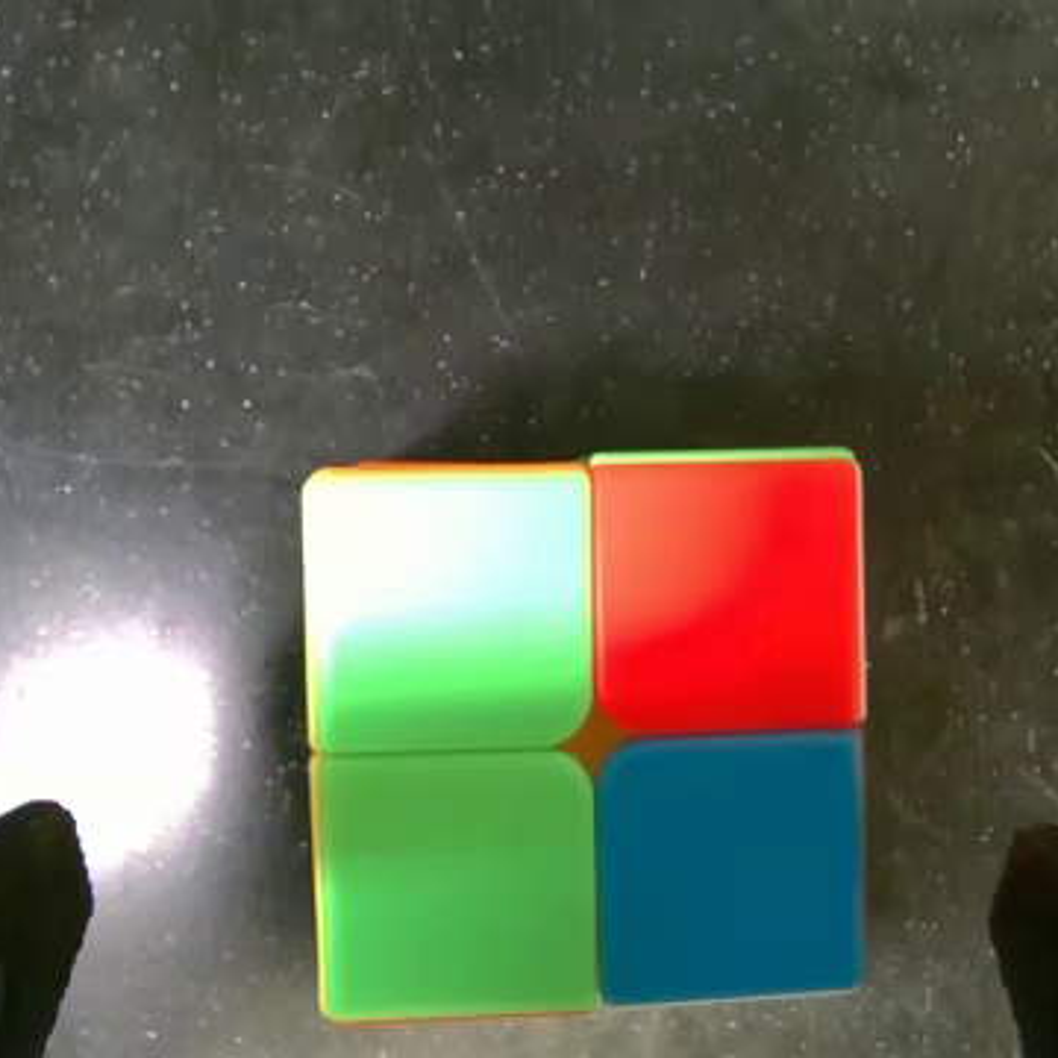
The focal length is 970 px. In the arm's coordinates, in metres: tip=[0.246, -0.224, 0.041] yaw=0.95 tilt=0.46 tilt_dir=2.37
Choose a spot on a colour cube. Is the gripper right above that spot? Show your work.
Colour cube: pixel (586, 736)
Where the gripper would land: (544, 833)
Gap right in the picture ~ 0.002 m
Gap up in the picture ~ 0.013 m
Picture right, in the arm's axes = (cos(yaw), sin(yaw)) = (cos(0.95), sin(0.95)) = (0.582, 0.813)
Picture up, in the arm's axes = (-sin(yaw), cos(yaw)) = (-0.813, 0.582)
Move = gap right * picture right + gap up * picture up = 0.002 * (0.582, 0.813) + 0.013 * (-0.813, 0.582) = (-0.009, 0.009) m
Target = tip + move = (0.246, -0.224) + (-0.009, 0.009) = (0.237, -0.215) m
Distance to move = sqrt((-0.009)**2 + 0.009**2) = 0.013 m
Lined up (within 0.02 m)? 0.013 < 0.02, so yes
